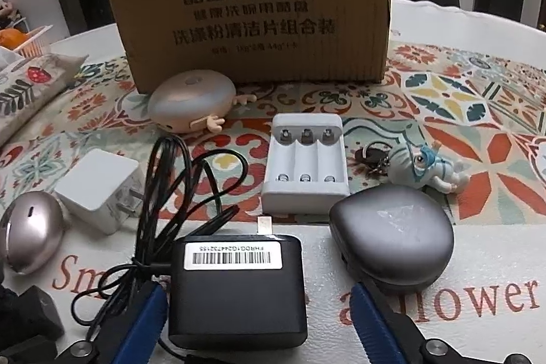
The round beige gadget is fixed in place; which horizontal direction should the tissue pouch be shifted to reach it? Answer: right
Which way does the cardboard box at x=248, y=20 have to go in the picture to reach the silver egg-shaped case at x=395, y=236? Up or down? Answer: down
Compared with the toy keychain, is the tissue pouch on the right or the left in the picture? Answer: left
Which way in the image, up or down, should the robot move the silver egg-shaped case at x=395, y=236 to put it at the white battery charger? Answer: up
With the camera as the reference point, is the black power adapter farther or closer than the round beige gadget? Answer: closer
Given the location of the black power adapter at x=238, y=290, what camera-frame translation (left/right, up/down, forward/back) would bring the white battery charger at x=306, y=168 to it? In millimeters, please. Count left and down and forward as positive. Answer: (+36, +52, -68)
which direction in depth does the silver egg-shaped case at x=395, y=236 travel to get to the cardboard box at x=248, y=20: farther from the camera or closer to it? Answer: farther
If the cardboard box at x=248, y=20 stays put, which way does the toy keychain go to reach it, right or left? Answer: left
